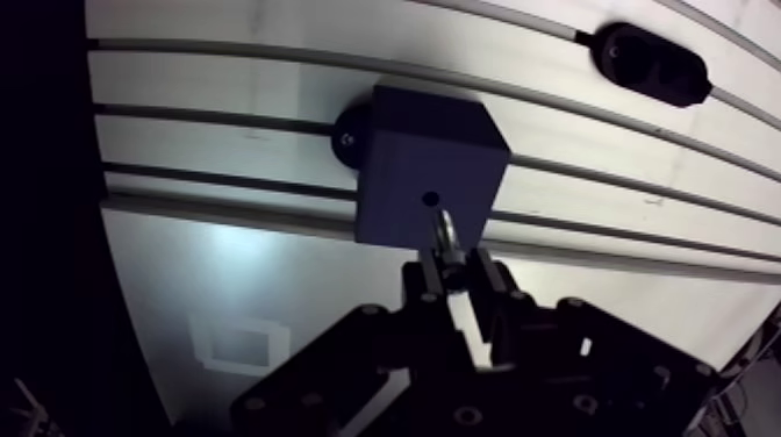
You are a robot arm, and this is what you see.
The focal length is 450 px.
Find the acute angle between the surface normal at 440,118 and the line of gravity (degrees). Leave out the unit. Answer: 86
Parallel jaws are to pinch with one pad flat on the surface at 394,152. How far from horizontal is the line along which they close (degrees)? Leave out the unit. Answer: 90
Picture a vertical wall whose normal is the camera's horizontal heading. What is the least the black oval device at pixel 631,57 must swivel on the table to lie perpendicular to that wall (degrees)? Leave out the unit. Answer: 74
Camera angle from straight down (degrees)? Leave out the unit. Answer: 33
